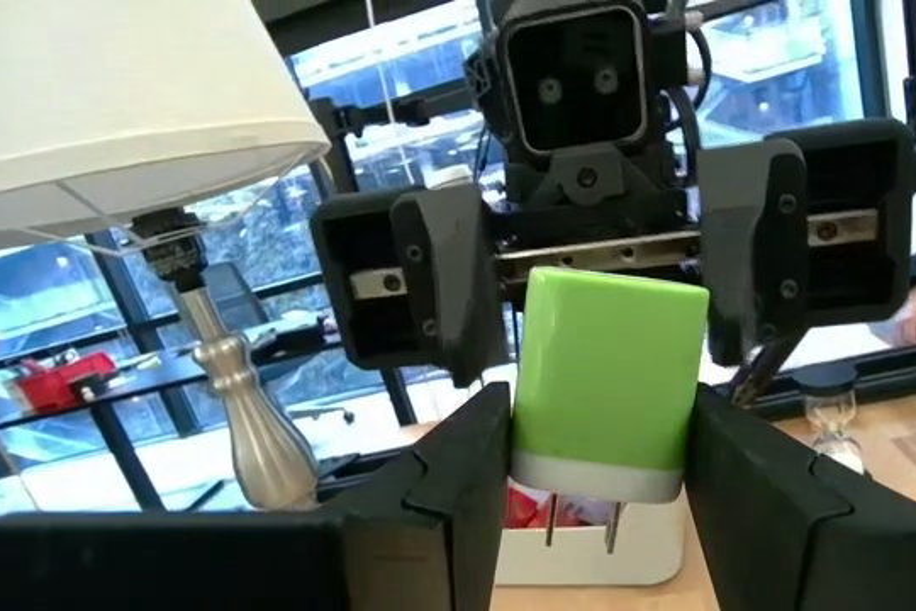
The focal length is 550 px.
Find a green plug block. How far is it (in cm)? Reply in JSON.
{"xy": [613, 325], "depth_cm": 9.1}
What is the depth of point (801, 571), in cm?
6.1
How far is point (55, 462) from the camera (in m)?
3.676
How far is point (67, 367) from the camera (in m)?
2.118
